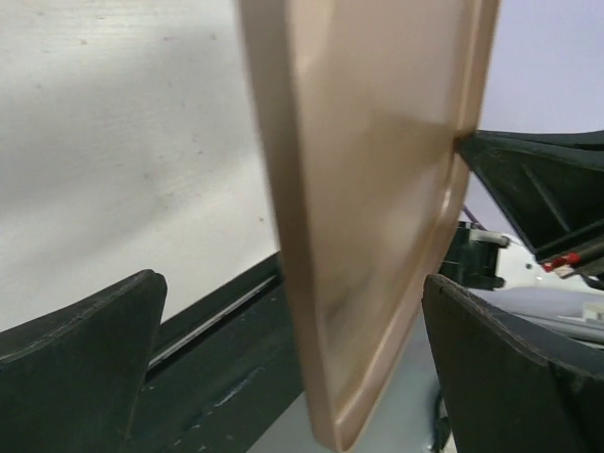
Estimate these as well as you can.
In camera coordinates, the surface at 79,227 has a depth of 27 cm.
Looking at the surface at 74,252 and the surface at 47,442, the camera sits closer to the surface at 47,442.
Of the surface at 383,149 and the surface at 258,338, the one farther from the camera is the surface at 258,338.
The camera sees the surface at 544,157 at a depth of 24 cm.
